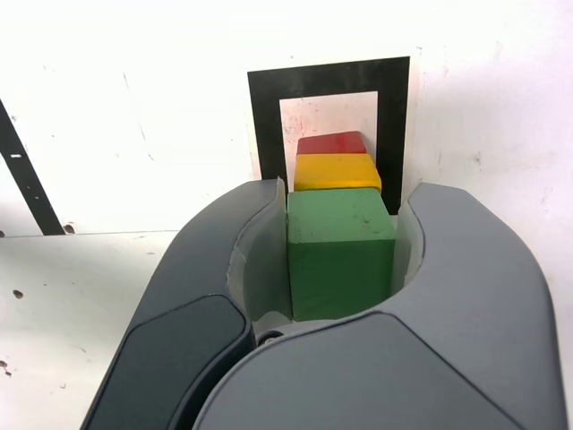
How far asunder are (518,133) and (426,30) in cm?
8.9

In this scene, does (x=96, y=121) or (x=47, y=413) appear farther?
(x=47, y=413)

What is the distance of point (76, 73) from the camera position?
0.731 feet

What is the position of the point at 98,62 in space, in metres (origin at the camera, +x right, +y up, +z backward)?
(-0.117, 0.097, -0.219)

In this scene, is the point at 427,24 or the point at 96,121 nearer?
the point at 427,24

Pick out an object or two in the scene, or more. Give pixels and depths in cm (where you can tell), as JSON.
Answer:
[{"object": "yellow cube", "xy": [337, 172]}, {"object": "green cube", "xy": [339, 252]}, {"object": "red cube", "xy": [332, 143], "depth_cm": 21.3}]

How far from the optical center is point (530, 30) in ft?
0.635

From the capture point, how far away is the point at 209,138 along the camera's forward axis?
0.238 m

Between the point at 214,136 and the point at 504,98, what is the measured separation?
0.605ft

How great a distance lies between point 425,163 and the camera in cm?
23.4

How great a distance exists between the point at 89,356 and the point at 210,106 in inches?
11.73

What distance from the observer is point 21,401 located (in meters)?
0.410

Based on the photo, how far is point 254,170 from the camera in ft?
0.809

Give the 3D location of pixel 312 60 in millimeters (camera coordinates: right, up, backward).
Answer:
(18, 93, -209)

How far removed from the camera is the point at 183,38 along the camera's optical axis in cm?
20.9

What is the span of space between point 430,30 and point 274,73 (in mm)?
93

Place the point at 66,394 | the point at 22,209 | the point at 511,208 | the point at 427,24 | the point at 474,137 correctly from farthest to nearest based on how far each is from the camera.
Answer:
the point at 66,394 > the point at 22,209 > the point at 511,208 > the point at 474,137 > the point at 427,24
